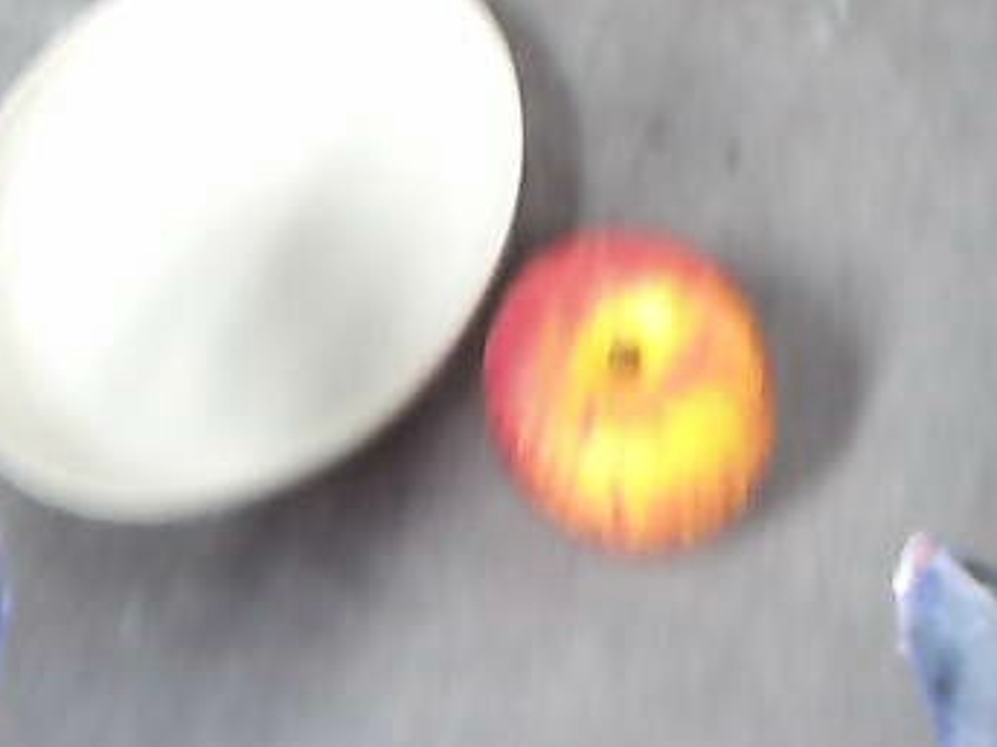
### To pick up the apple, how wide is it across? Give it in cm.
Around 6.5 cm

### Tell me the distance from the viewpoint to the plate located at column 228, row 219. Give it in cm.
Around 43.6 cm

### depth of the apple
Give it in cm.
Around 29.7 cm

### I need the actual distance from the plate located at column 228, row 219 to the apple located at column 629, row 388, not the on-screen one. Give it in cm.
Around 18.8 cm

